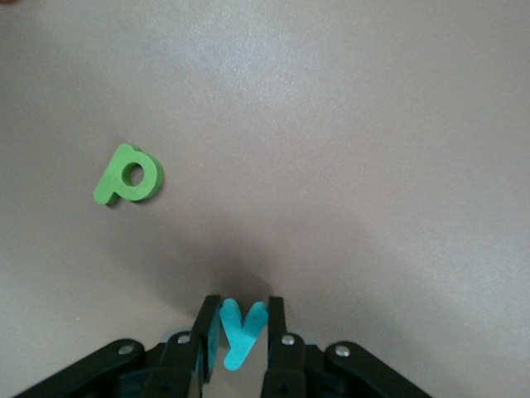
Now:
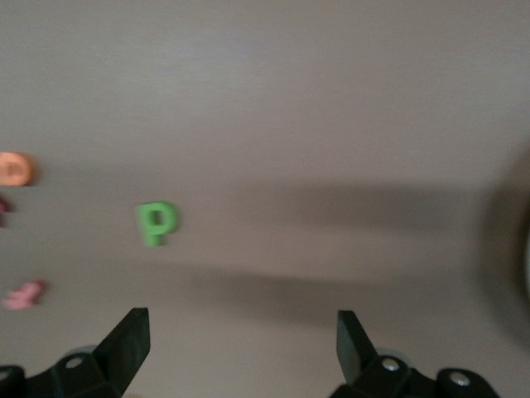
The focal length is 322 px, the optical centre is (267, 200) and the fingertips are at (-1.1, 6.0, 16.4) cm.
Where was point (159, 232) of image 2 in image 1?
[123, 193]
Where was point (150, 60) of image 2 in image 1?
out of view
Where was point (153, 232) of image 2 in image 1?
[116, 189]
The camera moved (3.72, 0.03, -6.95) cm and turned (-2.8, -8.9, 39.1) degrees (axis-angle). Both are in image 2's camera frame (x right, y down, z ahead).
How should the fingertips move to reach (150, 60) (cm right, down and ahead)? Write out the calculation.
In image 1: out of view, so can't triangulate
Estimated depth ≈ 21.6 cm
Right of the camera = (x - centre x) × depth / focal length = (150 - 267) × 21.6 / 322 = -7.8 cm
Down from the camera = (y - centre y) × depth / focal length = (60 - 200) × 21.6 / 322 = -9.4 cm
From the fingertips = (right, down, depth) - fingertips = (-7.8, -9.4, 21.6) - (-1.1, 6.0, 16.4) = (-6.7, -15.4, 5.2) cm
If I closed now, would that point be between the fingertips? no
